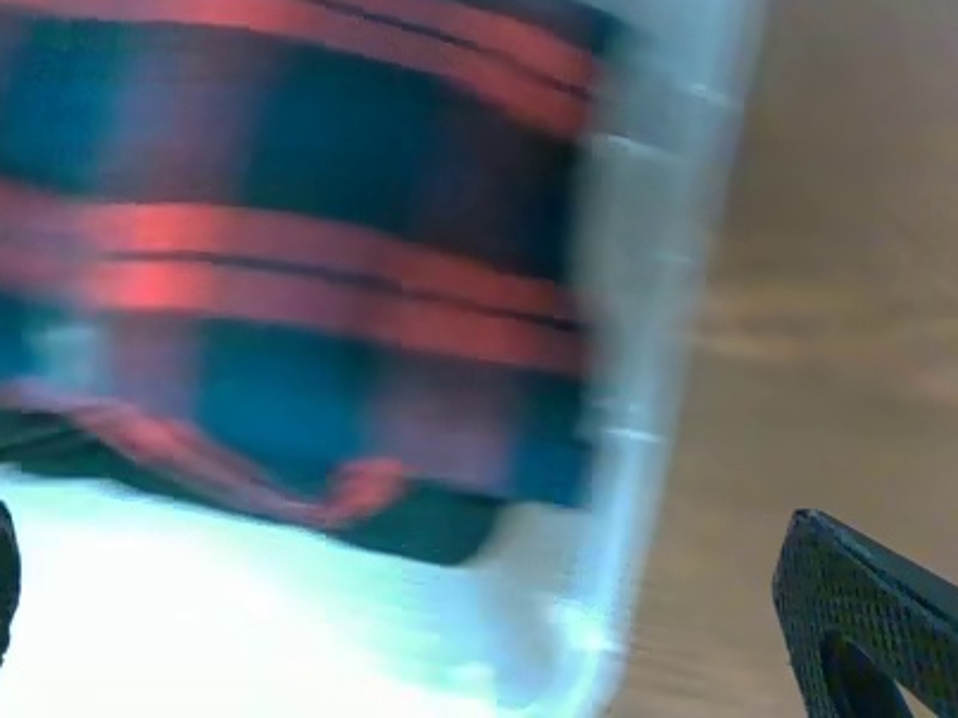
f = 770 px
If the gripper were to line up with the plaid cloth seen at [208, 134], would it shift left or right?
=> left
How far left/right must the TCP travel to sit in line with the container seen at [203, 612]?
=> 8.7 centimeters left
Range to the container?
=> 34.3 centimeters
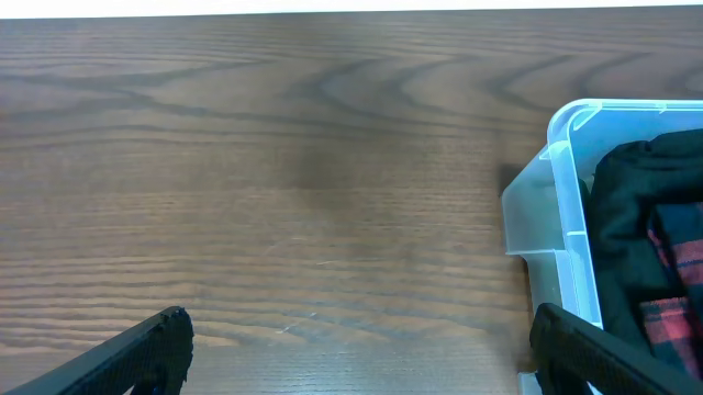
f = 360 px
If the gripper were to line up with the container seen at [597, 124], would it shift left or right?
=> right
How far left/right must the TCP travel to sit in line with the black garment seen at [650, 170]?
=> 21.7 centimeters right
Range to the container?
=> 23.8 centimeters
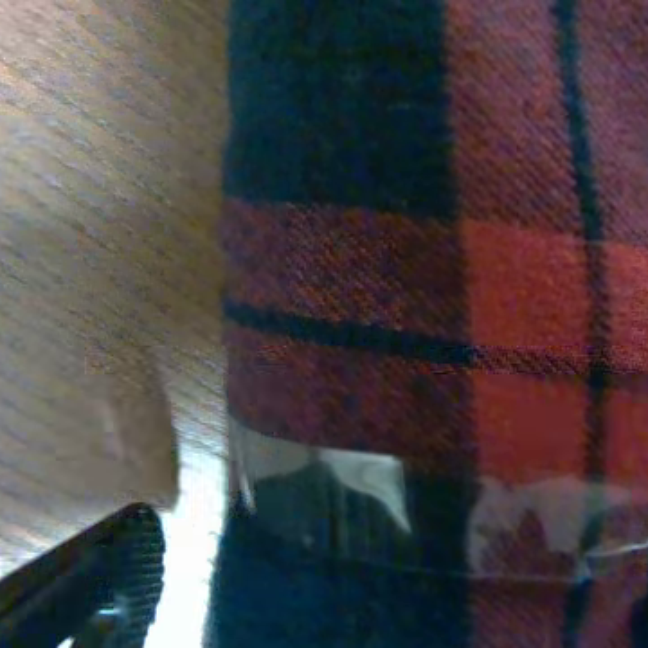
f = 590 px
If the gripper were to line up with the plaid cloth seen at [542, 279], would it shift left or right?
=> right
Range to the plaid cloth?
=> 6.9 centimeters
